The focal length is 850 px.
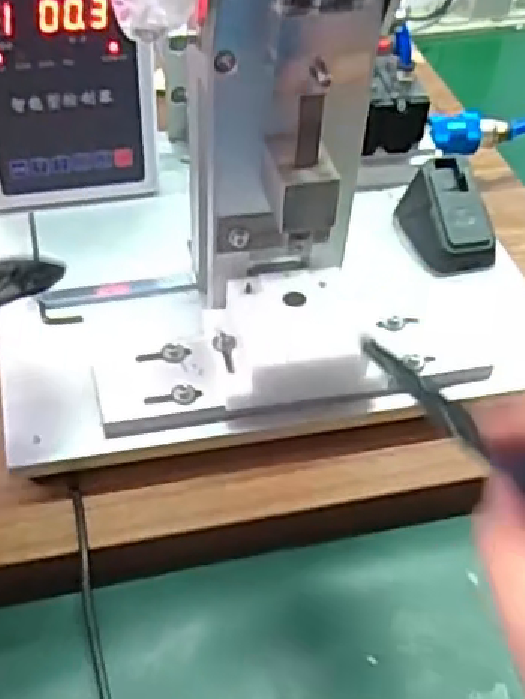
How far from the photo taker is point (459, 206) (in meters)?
0.52

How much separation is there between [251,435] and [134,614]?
0.11m

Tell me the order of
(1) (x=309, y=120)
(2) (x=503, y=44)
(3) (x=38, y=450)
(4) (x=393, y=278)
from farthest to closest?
(2) (x=503, y=44) → (4) (x=393, y=278) → (3) (x=38, y=450) → (1) (x=309, y=120)

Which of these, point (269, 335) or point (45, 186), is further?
point (45, 186)

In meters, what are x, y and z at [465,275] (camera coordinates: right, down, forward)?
(0.116, -0.041, 0.510)

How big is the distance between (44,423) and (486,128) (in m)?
0.36

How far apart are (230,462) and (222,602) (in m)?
0.07

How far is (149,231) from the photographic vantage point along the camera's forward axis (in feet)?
1.83

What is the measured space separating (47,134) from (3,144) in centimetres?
2.6

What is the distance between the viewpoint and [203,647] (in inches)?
15.18

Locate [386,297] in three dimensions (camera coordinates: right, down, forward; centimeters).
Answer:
(6.7, -2.7, 47.8)

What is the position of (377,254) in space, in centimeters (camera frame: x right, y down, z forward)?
(6.5, -5.3, 51.0)

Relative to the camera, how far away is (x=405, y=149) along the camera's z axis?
1.837 ft

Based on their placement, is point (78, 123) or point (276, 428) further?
point (78, 123)

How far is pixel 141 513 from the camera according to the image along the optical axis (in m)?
0.41

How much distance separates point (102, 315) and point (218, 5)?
185mm

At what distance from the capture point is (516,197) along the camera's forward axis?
0.61m

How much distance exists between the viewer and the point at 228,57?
0.37 m

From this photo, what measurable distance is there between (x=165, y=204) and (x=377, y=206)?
13.6 centimetres

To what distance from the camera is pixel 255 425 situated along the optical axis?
16.76 inches

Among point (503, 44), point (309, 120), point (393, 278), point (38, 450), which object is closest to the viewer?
point (309, 120)

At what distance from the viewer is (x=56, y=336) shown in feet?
1.52
